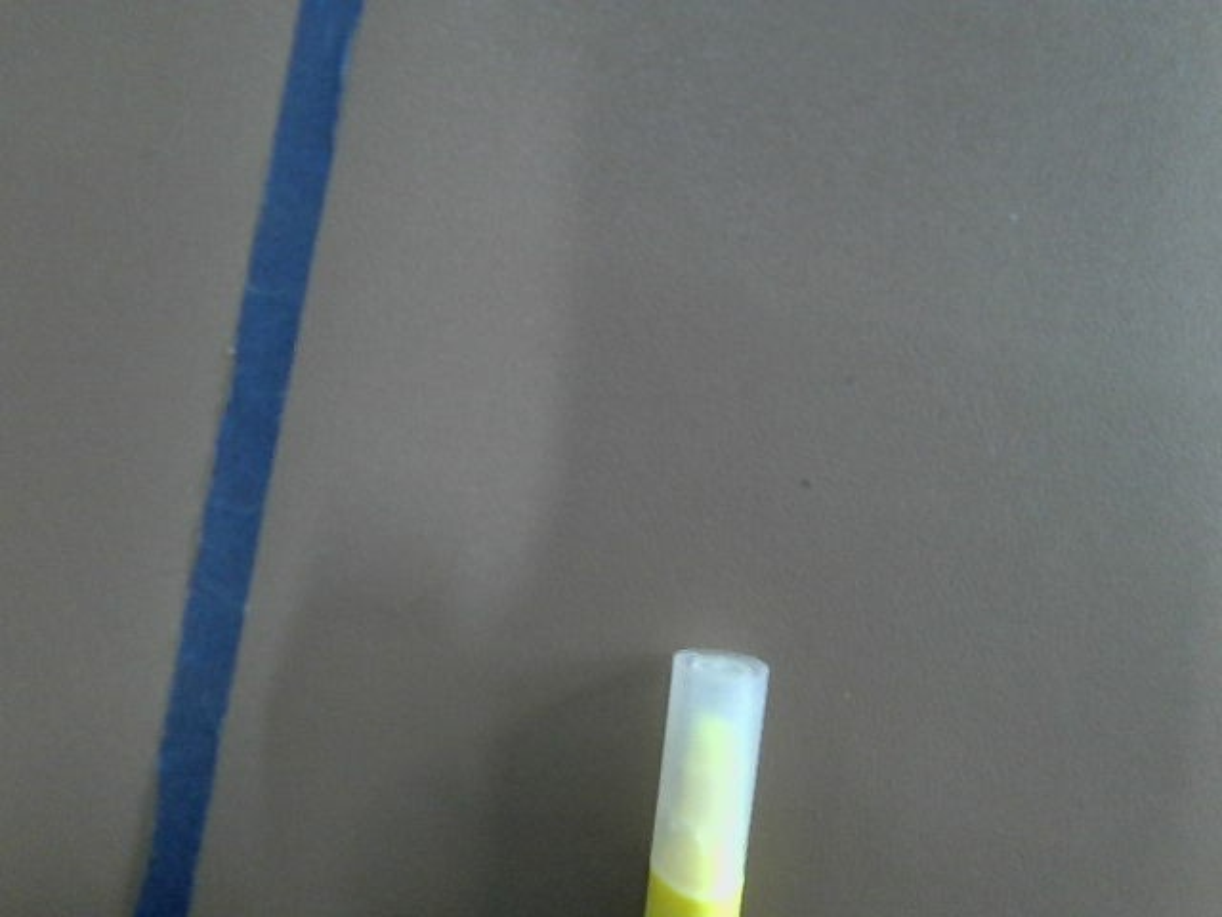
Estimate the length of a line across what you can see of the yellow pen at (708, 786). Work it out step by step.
Actual size: about 1.5 cm
Endpoints: (661, 781), (752, 791)
Apparent size = sqrt((752 - 661)^2 + (791 - 781)^2) = 92 px
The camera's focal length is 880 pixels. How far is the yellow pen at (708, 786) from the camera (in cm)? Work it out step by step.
Distance = focal length * actual size / apparent size = 880 * 1.5 / 92 = 14.3 cm
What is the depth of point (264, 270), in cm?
14.6
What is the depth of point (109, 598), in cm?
14.9
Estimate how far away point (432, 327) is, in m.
0.147
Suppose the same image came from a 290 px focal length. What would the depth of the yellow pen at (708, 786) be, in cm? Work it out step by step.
Distance = focal length * actual size / apparent size = 290 * 1.5 / 92 = 4.7 cm
